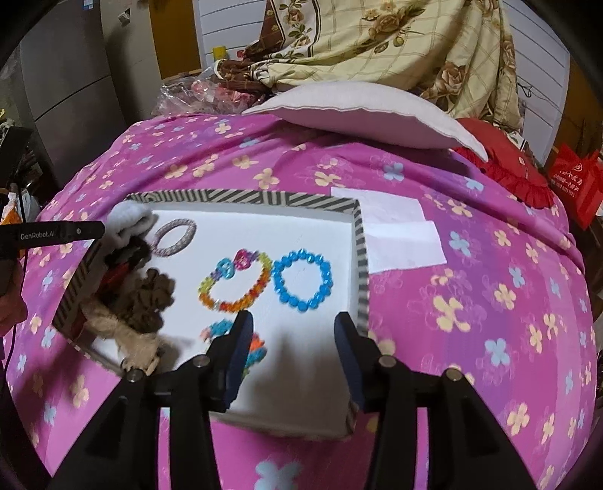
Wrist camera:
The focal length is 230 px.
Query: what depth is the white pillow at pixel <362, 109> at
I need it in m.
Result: Approximately 0.293 metres.
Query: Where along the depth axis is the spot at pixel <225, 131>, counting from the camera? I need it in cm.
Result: That's 47.8 centimetres.
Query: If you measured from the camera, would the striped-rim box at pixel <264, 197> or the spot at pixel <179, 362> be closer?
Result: The closer one is the spot at pixel <179, 362>.
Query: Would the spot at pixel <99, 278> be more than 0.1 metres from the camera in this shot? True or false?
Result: True.
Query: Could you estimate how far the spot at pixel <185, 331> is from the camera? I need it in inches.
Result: The camera is 7.6 inches from the spot at pixel <185, 331>.
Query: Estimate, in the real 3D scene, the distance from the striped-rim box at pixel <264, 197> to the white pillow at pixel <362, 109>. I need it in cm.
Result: approx 21.6 centimetres
